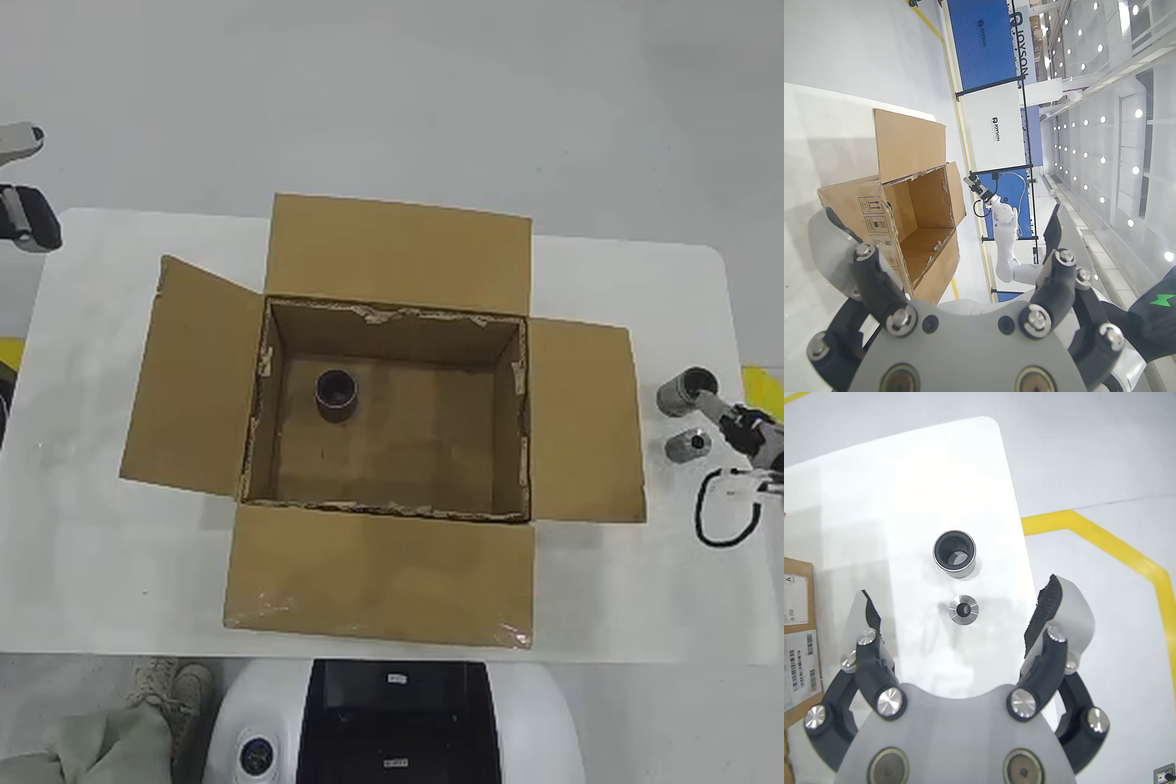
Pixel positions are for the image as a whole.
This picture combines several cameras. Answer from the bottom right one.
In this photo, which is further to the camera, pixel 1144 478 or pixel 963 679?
pixel 1144 478

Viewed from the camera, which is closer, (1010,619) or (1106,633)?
(1010,619)

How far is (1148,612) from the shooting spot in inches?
34.10

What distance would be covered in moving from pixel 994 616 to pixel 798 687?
0.30 m

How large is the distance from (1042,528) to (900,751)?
0.98 meters

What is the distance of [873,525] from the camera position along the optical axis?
276 mm

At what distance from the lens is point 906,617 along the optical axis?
27.0 cm

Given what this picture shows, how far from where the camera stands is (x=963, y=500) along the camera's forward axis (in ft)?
0.91

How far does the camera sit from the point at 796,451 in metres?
0.95

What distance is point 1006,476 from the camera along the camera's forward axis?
11.03 inches

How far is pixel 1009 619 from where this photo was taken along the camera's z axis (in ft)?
0.89

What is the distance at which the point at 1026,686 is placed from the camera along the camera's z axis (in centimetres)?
6.6

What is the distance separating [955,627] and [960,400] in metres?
1.40

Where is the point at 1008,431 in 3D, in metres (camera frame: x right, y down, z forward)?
(0.162, -0.895, 0.949)

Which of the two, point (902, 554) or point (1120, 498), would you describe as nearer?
point (902, 554)

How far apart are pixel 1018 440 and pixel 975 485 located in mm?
963

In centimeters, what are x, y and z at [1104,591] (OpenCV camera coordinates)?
(59.2, 1.7, 87.6)

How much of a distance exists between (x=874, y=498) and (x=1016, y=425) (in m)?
1.10

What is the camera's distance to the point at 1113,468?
93.0 cm

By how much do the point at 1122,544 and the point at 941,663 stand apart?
104.4cm

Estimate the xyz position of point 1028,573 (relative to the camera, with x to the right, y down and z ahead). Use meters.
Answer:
(0.071, -0.022, 0.275)
